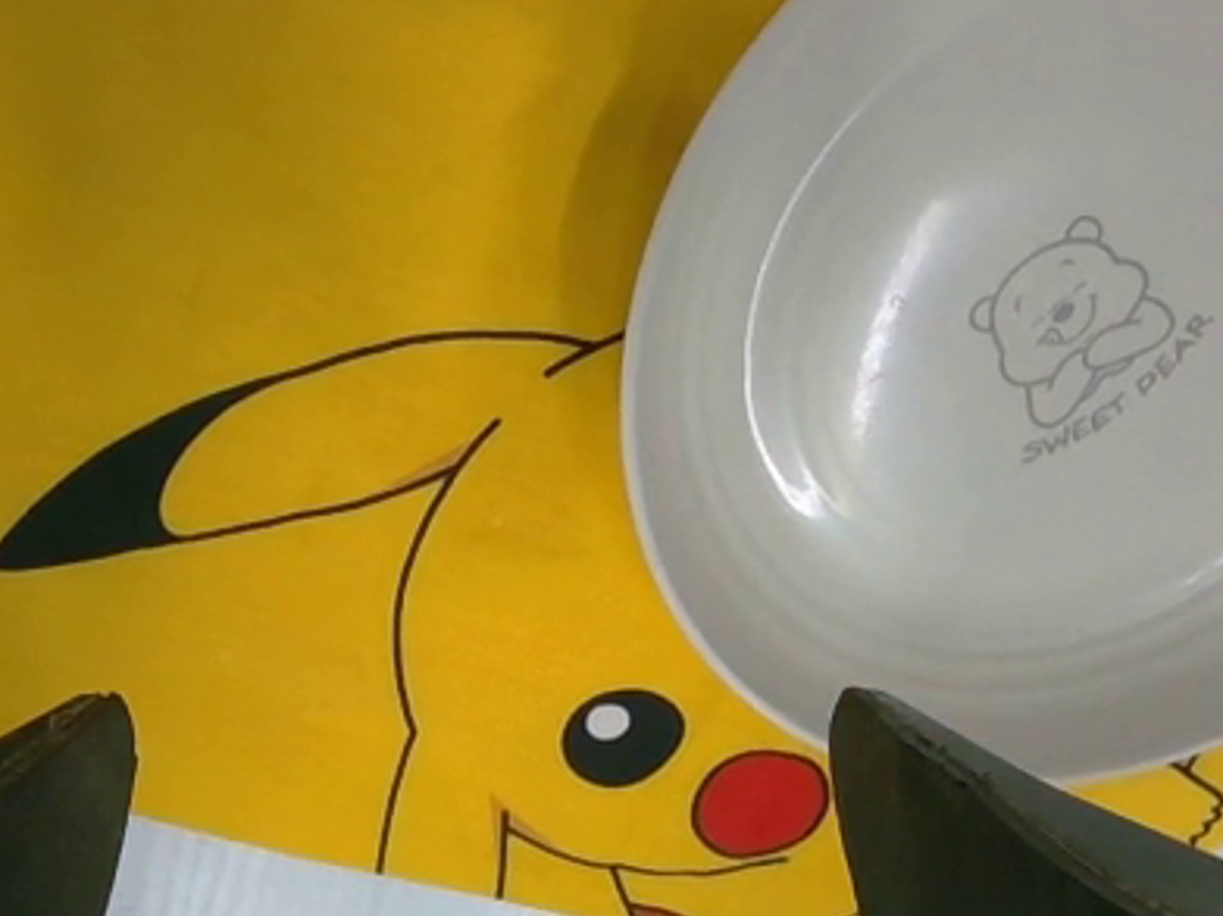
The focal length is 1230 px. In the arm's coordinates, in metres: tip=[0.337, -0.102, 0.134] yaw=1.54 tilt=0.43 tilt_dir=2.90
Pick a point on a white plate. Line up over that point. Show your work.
White plate: at (1040, 332)
Spot straight below the gripper: (429, 418)
Error right in the picture ≈ 0.125 m
Error up in the picture ≈ 0.017 m
Picture right, in the arm's axes = (cos(yaw), sin(yaw)) = (cos(1.54), sin(1.54)) = (0.031, 1.000)
Picture up, in the arm's axes = (-sin(yaw), cos(yaw)) = (-1.000, 0.031)
Move = error right · picture right + error up · picture up = 0.125 · (0.031, 1.000) + 0.017 · (-1.000, 0.031) = (-0.013, 0.126) m
Target = tip + move = (0.337, -0.102) + (-0.013, 0.126) = (0.324, 0.024) m
Distance to move = √((-0.013)² + 0.126²) = 0.127 m
Already lined up (within 0.02 m)? 0.127 ≥ 0.02, so no
